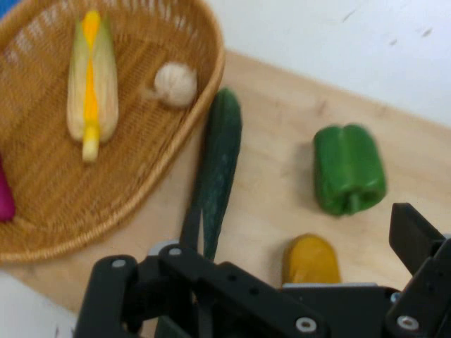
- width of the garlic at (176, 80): 4.9 centimetres
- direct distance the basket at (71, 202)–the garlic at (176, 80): 17.3 centimetres
